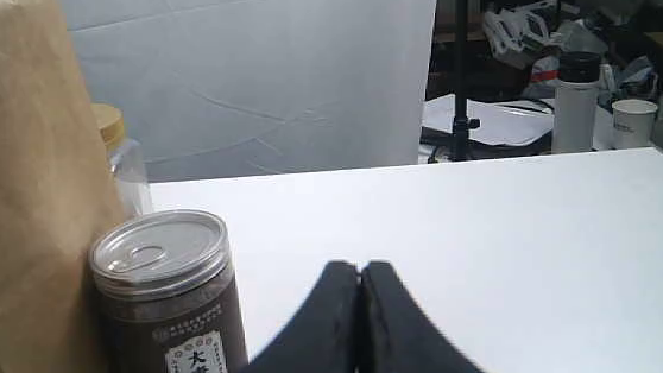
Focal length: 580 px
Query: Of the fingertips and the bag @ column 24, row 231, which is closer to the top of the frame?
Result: The bag @ column 24, row 231 is closer to the top edge than the fingertips.
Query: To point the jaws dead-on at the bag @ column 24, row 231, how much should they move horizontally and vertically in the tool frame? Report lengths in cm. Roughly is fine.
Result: It's 15 cm to the left and 4 cm down in the gripper's frame.
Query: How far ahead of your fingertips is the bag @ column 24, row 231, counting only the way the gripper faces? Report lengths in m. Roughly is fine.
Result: 0.14 m ahead.
